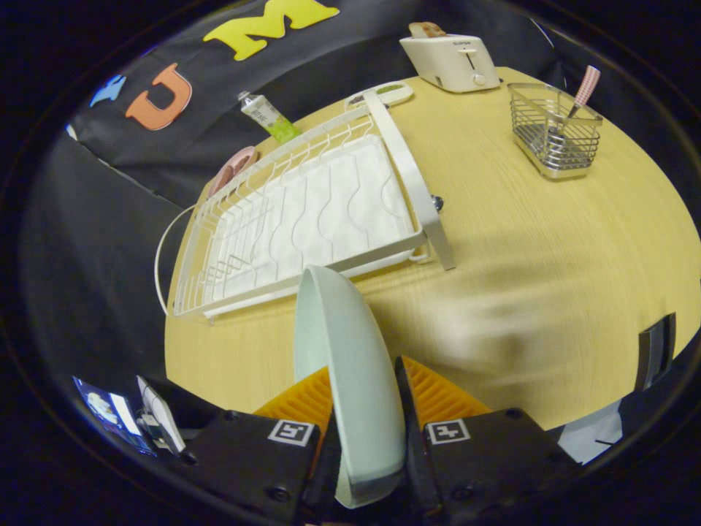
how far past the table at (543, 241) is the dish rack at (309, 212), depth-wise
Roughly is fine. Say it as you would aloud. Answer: Fifteen centimetres.
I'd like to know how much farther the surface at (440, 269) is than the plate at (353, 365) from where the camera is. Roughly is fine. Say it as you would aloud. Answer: Twelve centimetres.
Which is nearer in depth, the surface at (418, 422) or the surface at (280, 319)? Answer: The surface at (418, 422).
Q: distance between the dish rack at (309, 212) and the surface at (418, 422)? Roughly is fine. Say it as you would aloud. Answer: Thirty centimetres.
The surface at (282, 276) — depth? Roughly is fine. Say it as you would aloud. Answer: Twenty-nine centimetres.
